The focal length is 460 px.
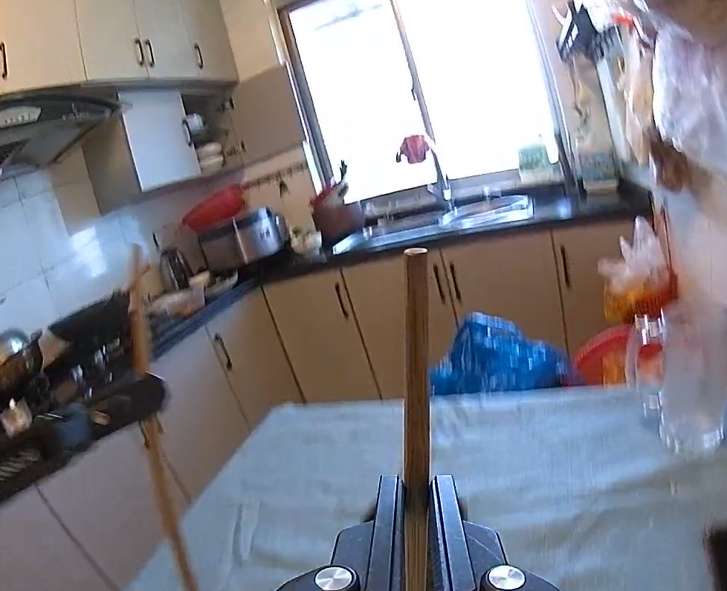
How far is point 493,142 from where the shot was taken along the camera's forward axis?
1.883 metres

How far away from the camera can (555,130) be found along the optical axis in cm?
172.0

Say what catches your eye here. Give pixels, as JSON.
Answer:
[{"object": "glass pitcher", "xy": [689, 377]}]

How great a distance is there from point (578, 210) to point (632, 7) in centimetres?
102.4

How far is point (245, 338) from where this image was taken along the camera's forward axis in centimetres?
164.4

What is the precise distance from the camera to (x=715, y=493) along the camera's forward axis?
1.034 ft

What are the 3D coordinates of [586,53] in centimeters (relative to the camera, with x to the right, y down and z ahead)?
(80.6, -97.1, 142.7)

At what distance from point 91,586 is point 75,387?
542mm

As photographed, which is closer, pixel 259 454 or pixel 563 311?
pixel 259 454

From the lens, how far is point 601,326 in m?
1.366

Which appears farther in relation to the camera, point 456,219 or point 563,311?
point 456,219

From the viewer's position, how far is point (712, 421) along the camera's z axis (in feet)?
1.213

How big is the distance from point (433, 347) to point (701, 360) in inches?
49.94

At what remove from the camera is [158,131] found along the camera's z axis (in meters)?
1.661

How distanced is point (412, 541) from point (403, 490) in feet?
0.055

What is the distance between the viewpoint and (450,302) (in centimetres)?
153.5

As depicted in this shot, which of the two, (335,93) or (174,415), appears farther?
(335,93)

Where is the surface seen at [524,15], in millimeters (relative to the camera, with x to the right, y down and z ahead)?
(650, -1262, 1647)
